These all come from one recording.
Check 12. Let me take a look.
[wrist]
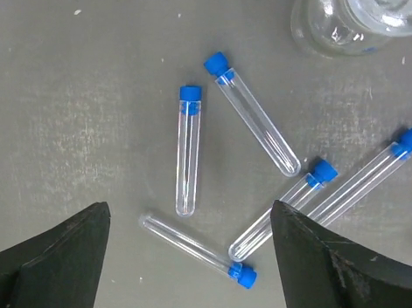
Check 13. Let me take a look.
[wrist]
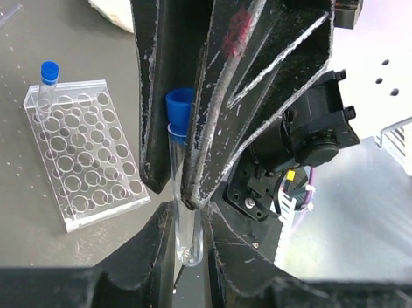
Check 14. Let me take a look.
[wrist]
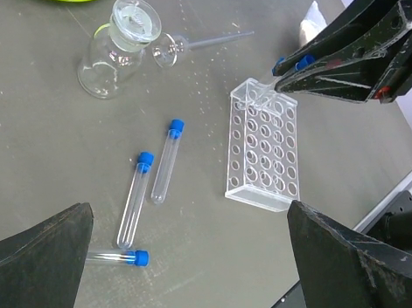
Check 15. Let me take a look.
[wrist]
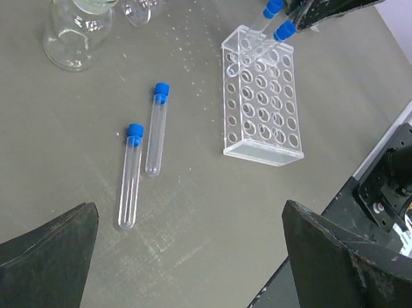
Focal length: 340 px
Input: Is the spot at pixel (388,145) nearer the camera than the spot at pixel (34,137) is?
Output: nope
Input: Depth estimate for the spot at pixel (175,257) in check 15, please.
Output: Close to 28.0 centimetres.
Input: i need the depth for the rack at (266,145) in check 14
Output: The camera is 37.2 centimetres from the rack at (266,145) in check 14.
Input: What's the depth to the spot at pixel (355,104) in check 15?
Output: Estimated at 49.4 centimetres.
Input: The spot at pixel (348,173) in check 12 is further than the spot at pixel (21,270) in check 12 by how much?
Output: I'd say 14.6 centimetres.
